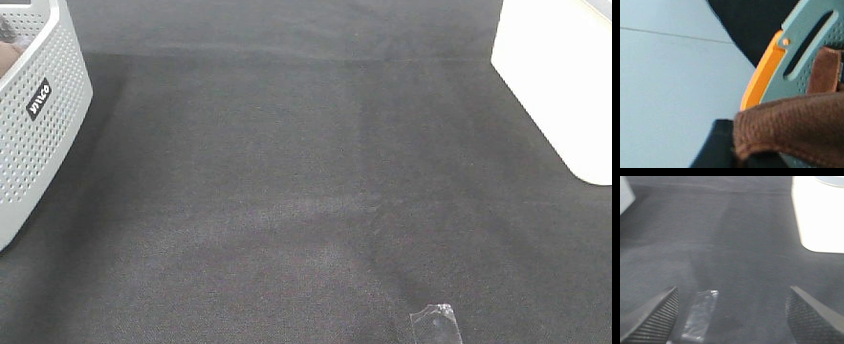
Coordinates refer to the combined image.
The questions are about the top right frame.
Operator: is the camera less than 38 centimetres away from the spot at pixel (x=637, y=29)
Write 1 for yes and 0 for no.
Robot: 0
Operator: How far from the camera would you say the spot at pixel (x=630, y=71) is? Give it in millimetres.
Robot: 618 millimetres
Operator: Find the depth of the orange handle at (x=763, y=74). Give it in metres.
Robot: 0.487 metres
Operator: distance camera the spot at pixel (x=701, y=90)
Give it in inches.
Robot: 26.4 inches
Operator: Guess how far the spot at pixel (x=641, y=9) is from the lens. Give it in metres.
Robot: 0.778 metres
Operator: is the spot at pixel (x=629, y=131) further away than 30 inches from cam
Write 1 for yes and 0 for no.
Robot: 0
